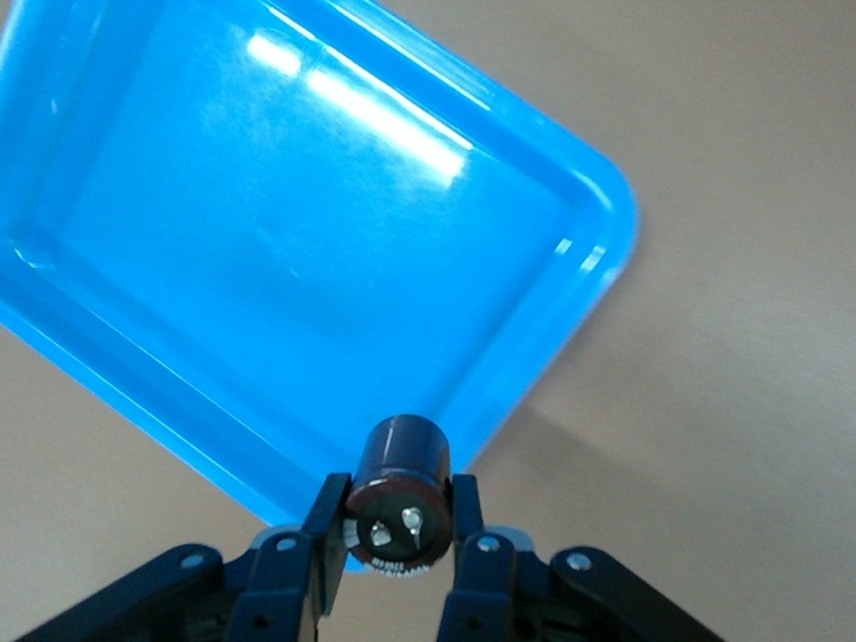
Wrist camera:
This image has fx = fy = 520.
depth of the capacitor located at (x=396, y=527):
14.0 cm
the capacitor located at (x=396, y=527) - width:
2.7 cm
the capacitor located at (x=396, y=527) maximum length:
5.0 cm
